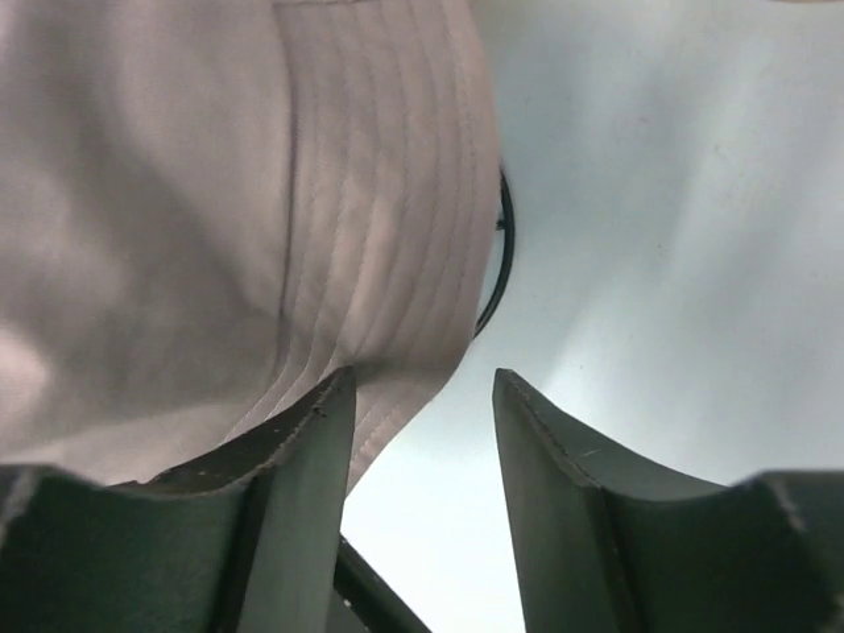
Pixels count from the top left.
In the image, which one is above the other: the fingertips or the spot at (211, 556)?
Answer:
The fingertips
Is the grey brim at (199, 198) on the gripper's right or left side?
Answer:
Left
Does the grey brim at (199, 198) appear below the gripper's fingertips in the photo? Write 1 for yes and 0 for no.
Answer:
0
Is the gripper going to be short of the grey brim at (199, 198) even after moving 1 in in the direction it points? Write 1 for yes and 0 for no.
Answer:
0
